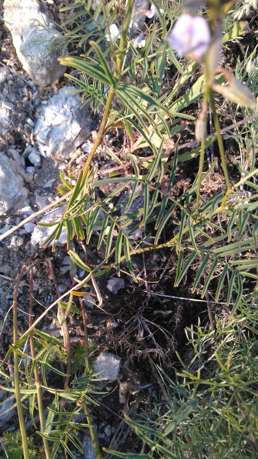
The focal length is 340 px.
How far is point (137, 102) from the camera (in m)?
0.18
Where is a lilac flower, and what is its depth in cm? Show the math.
Location: (190, 36)
Edge pixels: (186, 14), (195, 60)
Size in pixels = sqrt((195 - 186)^2 + (60 - 14)^2) = 47 px
True size: about 2.0 cm
Distance = focal length * true size / size in pixels = 340 * 2.0 / 47 = 14.5 cm
